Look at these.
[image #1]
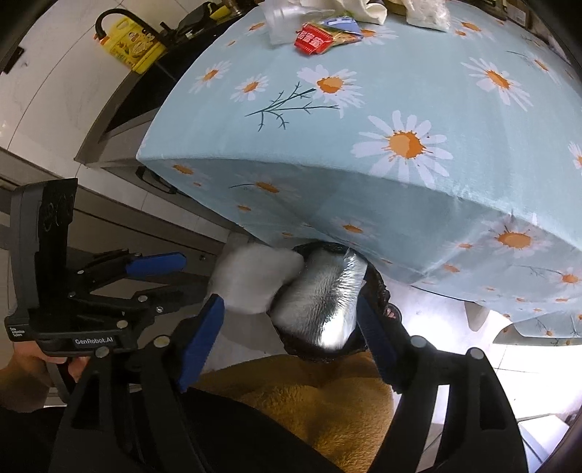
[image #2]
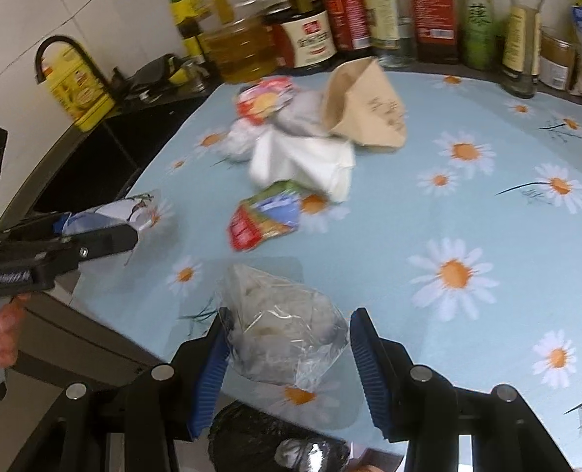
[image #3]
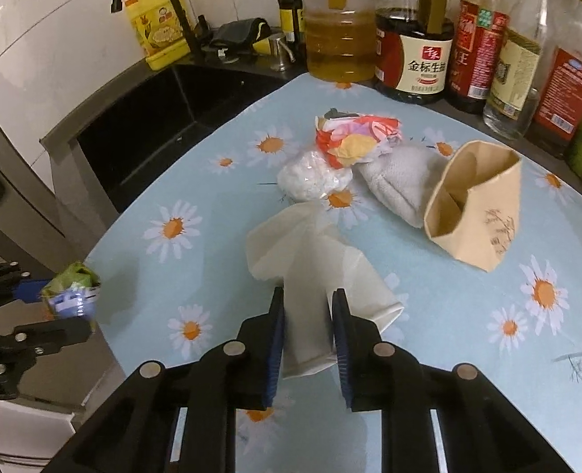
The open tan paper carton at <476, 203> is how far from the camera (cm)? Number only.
13.7
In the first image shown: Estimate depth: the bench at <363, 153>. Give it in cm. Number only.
11.0
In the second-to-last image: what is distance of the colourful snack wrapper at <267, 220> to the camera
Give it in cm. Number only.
24.2
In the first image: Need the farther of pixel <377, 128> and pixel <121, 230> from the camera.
pixel <121, 230>
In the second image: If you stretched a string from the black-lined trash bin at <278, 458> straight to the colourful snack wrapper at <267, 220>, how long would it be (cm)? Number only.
50.4
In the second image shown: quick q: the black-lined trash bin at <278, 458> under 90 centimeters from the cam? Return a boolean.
True
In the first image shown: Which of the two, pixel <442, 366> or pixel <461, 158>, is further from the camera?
pixel <461, 158>
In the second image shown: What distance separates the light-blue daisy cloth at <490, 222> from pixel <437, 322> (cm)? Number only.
9.5
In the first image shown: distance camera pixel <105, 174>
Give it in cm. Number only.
52.3
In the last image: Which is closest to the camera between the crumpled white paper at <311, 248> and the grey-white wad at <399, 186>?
crumpled white paper
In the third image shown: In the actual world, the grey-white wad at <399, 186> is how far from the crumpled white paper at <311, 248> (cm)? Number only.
8.5
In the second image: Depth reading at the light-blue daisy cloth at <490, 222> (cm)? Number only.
20.1
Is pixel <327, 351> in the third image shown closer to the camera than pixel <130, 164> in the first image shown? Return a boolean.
True
